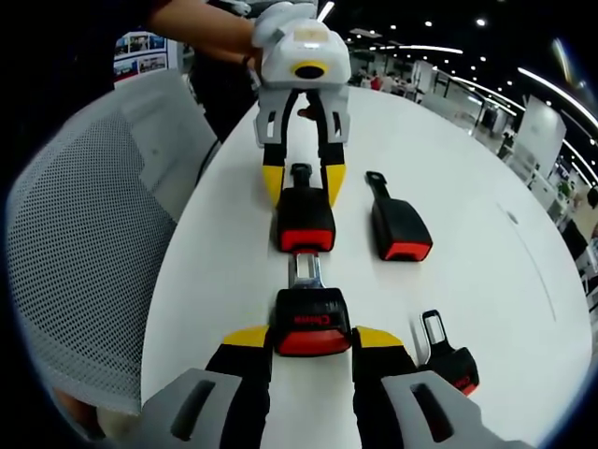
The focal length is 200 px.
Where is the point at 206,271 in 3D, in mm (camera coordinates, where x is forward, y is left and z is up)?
(168, 92, -38)

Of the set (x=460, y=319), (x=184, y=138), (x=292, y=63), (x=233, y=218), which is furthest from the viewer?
(x=184, y=138)

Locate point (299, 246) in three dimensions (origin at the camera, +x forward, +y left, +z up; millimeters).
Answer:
(177, 5, -13)

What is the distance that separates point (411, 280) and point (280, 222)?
13.8 cm

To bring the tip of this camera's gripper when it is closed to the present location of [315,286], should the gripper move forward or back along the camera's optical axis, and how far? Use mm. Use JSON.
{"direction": "forward", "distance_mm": 26}

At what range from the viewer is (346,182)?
26.9 centimetres

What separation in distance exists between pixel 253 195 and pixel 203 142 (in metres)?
0.186

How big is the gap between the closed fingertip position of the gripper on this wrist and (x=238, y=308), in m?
0.063

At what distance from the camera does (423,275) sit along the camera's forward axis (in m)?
0.176

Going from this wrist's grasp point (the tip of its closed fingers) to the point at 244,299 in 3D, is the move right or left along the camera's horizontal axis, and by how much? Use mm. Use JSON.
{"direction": "left", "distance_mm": 55}

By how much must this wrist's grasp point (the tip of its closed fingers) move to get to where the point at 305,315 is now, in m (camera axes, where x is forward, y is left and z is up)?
(-0.009, 0.004, 0.009)

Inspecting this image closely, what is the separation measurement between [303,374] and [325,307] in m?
0.057

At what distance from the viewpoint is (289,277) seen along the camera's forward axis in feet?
0.553

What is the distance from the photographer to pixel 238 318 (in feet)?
0.467

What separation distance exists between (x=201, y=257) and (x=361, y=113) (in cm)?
63.8

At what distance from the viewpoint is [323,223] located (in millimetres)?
172

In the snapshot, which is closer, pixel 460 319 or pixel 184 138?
pixel 460 319

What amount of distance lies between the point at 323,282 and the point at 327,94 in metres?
0.185

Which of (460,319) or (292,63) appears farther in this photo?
(460,319)

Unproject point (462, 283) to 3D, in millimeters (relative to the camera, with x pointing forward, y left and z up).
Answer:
(168, -179, -59)

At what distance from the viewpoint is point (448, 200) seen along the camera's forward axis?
10.54 inches

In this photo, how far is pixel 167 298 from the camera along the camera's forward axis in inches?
5.66

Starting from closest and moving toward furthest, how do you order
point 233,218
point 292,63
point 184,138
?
point 292,63 < point 233,218 < point 184,138

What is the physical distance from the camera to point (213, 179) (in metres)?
0.265

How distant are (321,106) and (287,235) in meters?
0.136

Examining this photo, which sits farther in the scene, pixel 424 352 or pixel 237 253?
pixel 237 253

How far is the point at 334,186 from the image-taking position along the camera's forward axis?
0.207 metres
